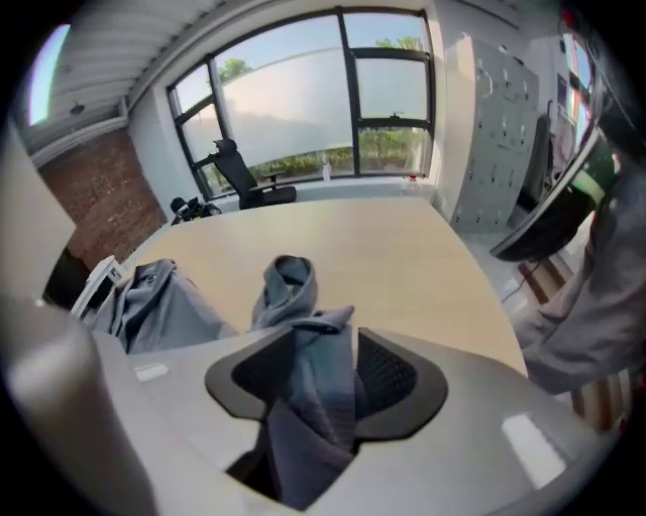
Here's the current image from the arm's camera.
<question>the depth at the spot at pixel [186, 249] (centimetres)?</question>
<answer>32.4</answer>
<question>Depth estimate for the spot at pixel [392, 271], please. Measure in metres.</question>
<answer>0.187</answer>
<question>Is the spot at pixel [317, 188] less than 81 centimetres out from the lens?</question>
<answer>no</answer>
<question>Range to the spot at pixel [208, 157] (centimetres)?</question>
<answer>169.2</answer>
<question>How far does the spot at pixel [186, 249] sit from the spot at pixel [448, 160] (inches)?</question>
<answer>75.8</answer>
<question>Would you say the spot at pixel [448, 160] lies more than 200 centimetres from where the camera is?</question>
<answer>no</answer>
